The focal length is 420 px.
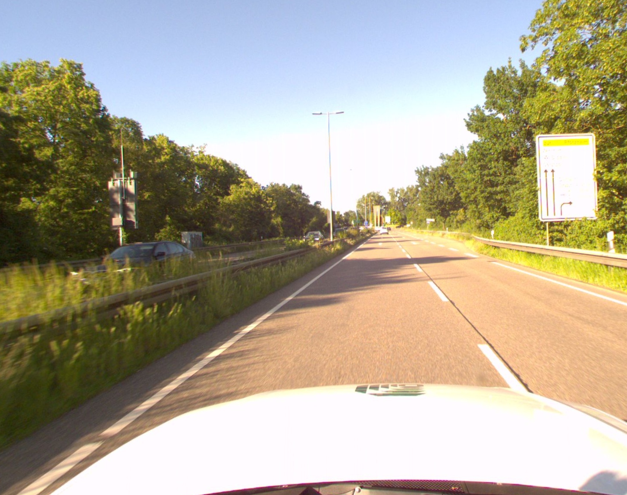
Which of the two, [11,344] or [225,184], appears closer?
[11,344]

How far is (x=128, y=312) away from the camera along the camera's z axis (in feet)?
21.1

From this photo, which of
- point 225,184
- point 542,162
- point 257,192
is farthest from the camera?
point 225,184

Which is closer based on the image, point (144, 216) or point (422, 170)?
point (144, 216)

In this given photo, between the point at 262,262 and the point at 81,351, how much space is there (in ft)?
28.1

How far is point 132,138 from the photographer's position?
3164 centimetres

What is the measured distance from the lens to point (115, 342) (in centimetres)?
543

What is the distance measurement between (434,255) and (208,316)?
1571cm

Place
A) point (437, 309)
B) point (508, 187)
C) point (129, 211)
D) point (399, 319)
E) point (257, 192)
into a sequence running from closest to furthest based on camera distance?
point (399, 319), point (437, 309), point (129, 211), point (508, 187), point (257, 192)

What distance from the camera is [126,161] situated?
2977 centimetres

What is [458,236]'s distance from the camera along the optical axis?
142ft

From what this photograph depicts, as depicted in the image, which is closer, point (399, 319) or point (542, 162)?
point (399, 319)

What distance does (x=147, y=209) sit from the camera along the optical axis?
3350 centimetres

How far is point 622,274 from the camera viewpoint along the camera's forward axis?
8.62 metres

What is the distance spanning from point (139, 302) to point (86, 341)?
39.7 inches

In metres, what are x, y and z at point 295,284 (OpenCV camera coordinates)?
(-0.39, 0.99, 11.72)

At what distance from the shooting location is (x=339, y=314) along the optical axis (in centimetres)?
743

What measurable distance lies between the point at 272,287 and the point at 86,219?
24.4 metres

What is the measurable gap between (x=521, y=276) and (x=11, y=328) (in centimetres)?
1104

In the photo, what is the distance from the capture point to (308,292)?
10.1m

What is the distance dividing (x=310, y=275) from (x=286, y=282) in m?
1.97

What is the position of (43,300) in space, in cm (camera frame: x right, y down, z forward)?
(-292, 57, 529)

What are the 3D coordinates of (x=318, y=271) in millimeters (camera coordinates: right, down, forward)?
(292, 826, 15212)
